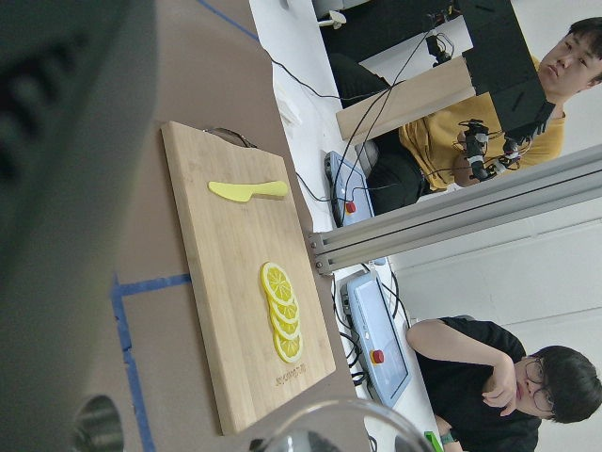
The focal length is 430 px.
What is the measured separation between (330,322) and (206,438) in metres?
0.309

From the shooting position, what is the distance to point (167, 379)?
0.389 m

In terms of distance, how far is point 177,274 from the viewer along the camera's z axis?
43.7 centimetres

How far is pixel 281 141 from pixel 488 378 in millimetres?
971

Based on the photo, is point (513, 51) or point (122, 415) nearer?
point (122, 415)

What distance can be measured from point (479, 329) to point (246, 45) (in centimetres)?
109.9

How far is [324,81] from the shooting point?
1373mm

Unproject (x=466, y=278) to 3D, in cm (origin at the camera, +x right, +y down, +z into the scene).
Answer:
(91.7, 30.0, 243.2)

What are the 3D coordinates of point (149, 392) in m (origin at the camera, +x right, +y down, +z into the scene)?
(-0.130, 0.142, 0.369)

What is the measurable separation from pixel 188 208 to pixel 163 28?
0.248m

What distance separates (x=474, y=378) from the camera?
50.50 inches

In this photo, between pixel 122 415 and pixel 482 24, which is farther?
pixel 482 24

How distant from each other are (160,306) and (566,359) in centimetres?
119.3

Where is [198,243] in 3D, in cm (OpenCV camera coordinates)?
(-10.8, 2.0, 45.3)

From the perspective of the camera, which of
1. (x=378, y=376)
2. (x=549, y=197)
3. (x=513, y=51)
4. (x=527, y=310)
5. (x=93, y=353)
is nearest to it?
(x=93, y=353)

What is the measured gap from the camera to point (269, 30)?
110.1 cm

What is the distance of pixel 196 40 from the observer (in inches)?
23.47

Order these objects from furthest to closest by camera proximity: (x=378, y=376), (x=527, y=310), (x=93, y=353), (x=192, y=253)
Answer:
(x=527, y=310)
(x=378, y=376)
(x=192, y=253)
(x=93, y=353)

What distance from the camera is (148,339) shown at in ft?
1.259

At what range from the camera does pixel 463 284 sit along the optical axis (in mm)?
2441

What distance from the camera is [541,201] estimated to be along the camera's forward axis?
55.3 cm

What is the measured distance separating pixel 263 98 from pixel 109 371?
0.508 meters
